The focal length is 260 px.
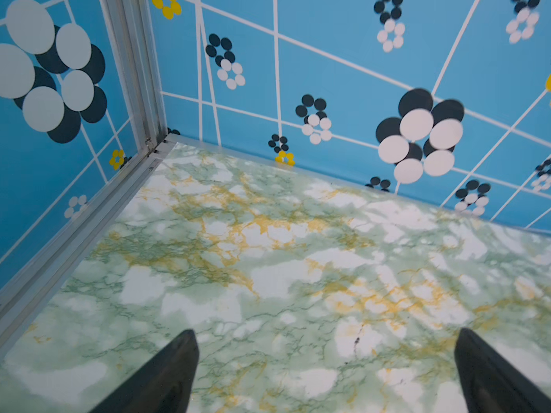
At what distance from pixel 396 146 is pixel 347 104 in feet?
0.391

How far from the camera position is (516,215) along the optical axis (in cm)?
47.9

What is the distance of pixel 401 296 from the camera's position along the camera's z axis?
0.339 metres

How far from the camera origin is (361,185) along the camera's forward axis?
0.511 meters

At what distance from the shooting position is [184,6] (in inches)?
14.84

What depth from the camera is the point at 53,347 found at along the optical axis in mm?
286

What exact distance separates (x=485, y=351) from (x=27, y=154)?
41.0cm

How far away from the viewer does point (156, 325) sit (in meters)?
0.301

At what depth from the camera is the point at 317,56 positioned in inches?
14.91

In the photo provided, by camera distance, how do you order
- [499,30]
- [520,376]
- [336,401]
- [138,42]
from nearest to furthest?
[520,376] → [336,401] → [499,30] → [138,42]

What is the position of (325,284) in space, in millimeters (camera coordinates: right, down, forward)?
(69, 95, 343)

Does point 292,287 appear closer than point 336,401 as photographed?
No

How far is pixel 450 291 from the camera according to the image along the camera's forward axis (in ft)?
1.149

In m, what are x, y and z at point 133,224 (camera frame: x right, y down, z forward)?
(-0.179, 0.021, 0.383)

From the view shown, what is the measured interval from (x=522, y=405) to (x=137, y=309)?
12.90 inches

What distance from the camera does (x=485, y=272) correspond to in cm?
37.6

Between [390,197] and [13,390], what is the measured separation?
1.625 feet

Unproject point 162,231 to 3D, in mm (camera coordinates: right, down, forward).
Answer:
(-142, 29, 377)

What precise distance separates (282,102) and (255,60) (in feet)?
0.232

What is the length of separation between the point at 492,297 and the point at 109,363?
1.562ft

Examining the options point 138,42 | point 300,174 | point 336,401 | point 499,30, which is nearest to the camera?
point 336,401

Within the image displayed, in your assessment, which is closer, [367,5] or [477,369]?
[477,369]

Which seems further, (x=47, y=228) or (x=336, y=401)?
(x=47, y=228)
